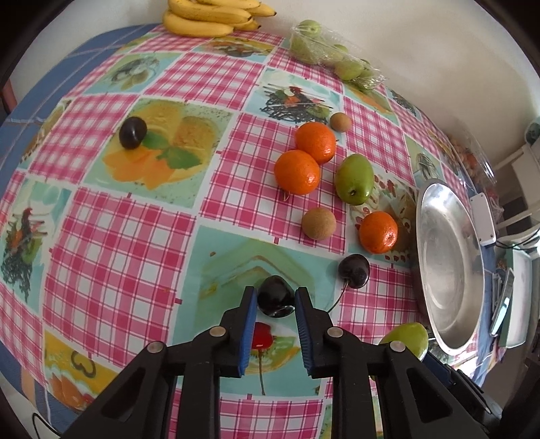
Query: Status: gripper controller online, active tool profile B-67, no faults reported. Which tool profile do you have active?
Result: Profile B-67
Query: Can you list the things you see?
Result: I see bananas, orange, green, brown, dark and red round fruits, a pale bowl, a plastic bag with green items, a patterned tablecloth and black gripper fingers.
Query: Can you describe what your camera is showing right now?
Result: My black gripper is reaching towards a dark round fruit on a table with a pink checked, fruit-patterned cloth, with other fruits and a bowl nearby.
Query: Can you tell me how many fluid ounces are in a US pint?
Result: There are 16 US fluid ounces in a US pint.
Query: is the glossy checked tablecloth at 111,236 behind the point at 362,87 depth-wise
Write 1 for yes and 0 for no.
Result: 0
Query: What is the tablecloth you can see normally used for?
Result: Covering and protecting a table
